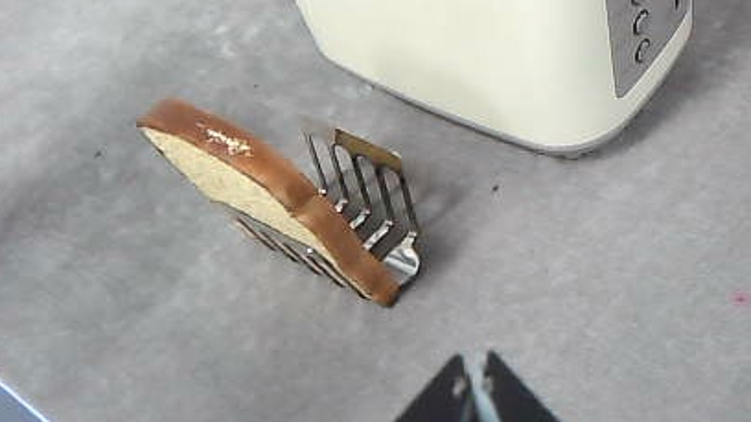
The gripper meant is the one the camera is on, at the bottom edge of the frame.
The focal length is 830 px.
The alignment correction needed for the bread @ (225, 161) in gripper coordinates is 10.3 centimeters to the left and 3.2 centimeters down.
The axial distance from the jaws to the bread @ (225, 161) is 22.4 centimeters.
